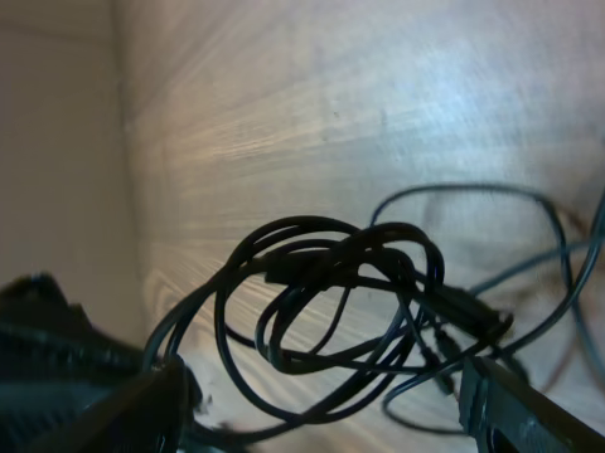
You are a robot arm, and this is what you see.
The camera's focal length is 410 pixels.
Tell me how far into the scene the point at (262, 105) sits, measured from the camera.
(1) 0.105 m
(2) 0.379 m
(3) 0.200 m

2

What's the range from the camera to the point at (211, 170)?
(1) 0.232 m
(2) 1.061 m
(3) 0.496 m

3

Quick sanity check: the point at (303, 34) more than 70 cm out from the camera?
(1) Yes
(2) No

2

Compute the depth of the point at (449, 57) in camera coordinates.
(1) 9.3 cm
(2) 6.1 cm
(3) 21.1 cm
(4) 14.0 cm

3

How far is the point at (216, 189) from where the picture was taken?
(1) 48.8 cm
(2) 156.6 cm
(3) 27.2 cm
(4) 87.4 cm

1

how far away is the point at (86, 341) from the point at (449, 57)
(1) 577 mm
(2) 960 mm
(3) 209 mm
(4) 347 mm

3

